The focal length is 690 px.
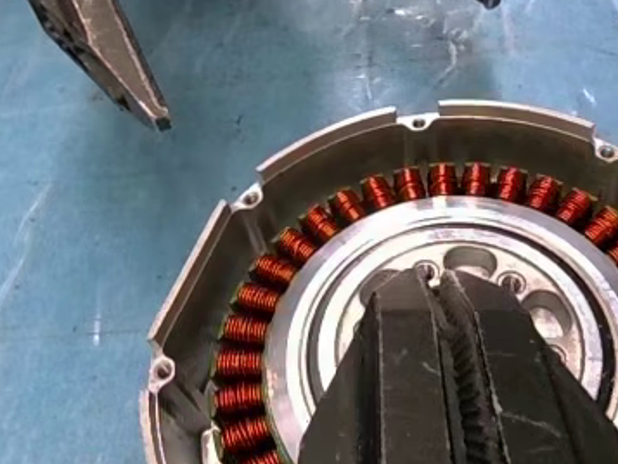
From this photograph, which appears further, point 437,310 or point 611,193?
point 611,193

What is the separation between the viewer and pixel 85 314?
15.1 cm

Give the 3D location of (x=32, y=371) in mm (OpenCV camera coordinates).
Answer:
(-57, 29, 145)

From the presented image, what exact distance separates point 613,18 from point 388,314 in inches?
5.66

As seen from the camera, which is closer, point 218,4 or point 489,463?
point 489,463

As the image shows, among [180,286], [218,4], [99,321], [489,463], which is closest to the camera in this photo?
[489,463]

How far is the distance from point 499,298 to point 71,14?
0.340 ft

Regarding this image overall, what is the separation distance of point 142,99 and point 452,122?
0.200 feet

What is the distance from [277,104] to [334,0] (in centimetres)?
4.4

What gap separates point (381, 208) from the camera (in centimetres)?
12.2

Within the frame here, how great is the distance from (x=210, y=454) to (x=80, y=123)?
11.3 cm

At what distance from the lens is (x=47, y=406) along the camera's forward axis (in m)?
0.140

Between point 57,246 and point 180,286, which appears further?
point 57,246

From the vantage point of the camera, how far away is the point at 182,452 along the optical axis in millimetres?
106

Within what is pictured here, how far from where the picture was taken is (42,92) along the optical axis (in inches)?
7.93

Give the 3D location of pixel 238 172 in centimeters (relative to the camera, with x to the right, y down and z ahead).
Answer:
(-1.7, -1.4, 17.0)

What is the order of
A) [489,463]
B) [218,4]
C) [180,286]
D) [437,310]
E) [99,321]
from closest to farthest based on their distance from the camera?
[489,463], [437,310], [180,286], [99,321], [218,4]

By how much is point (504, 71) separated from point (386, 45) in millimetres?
33

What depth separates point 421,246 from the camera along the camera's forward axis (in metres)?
0.113

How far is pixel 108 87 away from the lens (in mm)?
142

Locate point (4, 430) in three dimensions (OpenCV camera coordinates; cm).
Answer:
(-6.0, 3.9, 13.8)

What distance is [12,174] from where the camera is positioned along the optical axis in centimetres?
18.3

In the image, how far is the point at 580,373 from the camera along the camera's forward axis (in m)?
0.099
